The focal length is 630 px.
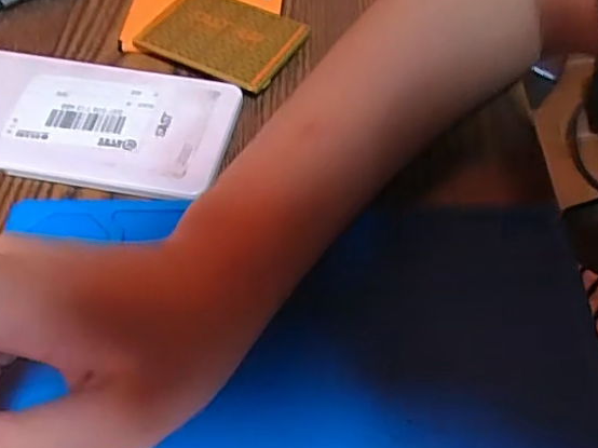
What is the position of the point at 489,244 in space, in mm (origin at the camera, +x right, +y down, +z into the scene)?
(80, 9, 266)

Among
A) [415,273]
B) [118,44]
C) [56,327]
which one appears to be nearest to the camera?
[56,327]

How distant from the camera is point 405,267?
0.835ft

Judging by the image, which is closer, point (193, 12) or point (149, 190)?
point (149, 190)

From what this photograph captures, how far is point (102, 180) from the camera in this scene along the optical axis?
0.27 m

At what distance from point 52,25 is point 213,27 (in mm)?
91

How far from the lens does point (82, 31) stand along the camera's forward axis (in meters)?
0.34

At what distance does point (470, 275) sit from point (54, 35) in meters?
0.25

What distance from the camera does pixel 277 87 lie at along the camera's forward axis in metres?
0.31

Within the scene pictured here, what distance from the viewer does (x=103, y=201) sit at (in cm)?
26.7

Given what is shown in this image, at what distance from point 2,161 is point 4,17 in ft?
0.37

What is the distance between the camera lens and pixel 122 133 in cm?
28.5

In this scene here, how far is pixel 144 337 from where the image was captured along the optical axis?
16.1 centimetres

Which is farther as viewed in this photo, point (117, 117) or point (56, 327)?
point (117, 117)

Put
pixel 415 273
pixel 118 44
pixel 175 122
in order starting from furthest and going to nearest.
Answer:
pixel 118 44, pixel 175 122, pixel 415 273

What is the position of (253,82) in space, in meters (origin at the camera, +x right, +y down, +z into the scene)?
(-0.022, -0.068, 0.304)

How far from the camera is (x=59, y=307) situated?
14.4 cm

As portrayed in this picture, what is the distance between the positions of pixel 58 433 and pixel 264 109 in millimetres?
190

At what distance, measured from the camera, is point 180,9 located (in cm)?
33.8

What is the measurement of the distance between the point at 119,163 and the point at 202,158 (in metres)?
0.04

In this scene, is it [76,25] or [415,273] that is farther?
[76,25]

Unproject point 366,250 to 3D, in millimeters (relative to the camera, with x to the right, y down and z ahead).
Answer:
(27, 11, 251)

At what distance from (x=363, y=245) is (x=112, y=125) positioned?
0.421 feet
